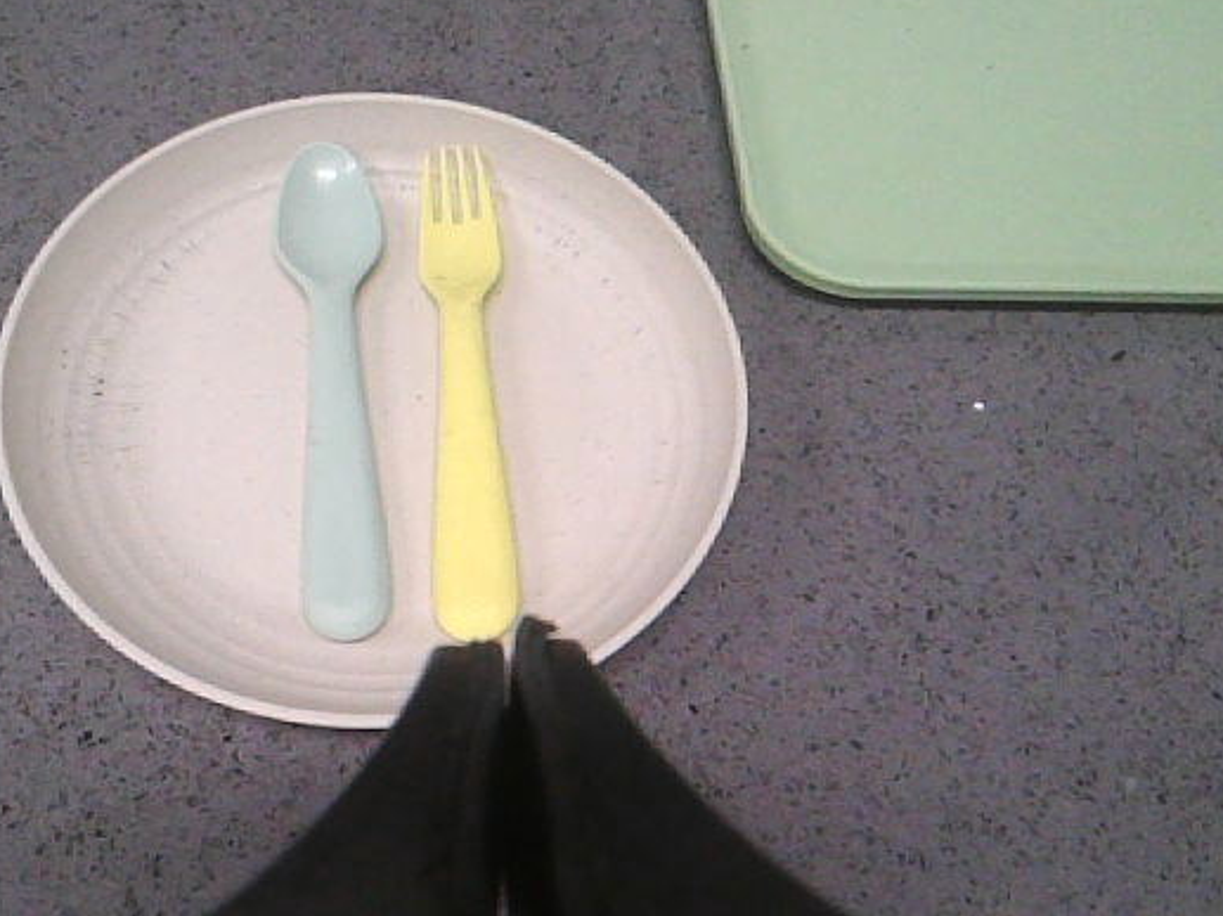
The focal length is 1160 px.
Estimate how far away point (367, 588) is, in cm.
30.1
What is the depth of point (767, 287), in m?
0.373
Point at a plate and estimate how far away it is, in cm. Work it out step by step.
Location: (150, 360)
Edge pixels: (10, 511), (720, 294)
Size in the image = √((720 − 10)² + (511 − 294)²) = 742 px
Physical size ≈ 19.8 cm
Depth = focal length × physical size / size in the image = 1160 × 19.8 / 742 = 31.0 cm
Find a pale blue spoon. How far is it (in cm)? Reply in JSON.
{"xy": [327, 207], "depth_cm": 35.8}
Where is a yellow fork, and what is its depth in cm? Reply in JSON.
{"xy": [474, 566], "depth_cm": 30.4}
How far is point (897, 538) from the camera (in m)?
0.329
